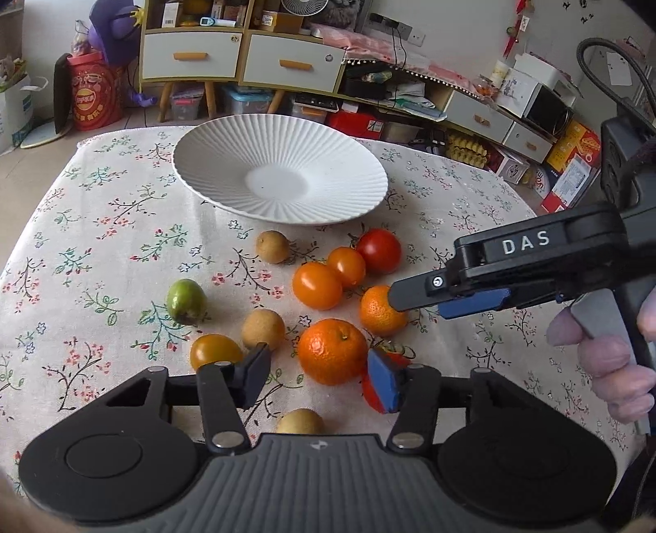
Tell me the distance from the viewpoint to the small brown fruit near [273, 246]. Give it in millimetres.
223 millimetres
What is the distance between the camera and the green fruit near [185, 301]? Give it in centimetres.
17 centimetres
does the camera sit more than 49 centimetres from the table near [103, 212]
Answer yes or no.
no
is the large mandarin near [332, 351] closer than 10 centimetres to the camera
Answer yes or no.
no
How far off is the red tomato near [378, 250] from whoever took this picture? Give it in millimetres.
238 millimetres
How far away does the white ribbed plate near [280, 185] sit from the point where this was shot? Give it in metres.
0.30 metres
